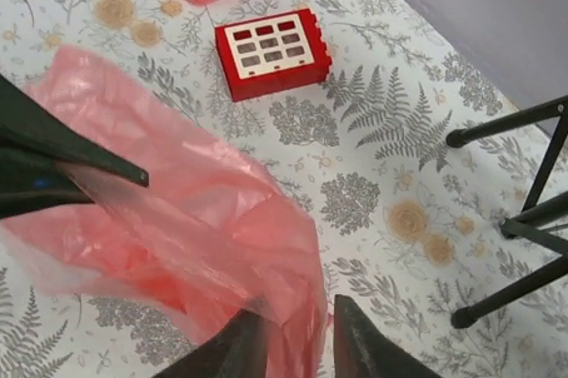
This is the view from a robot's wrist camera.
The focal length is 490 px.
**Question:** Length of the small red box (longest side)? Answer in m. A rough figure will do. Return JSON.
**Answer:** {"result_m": 0.10}

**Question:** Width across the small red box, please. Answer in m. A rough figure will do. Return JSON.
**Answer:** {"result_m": 0.07}

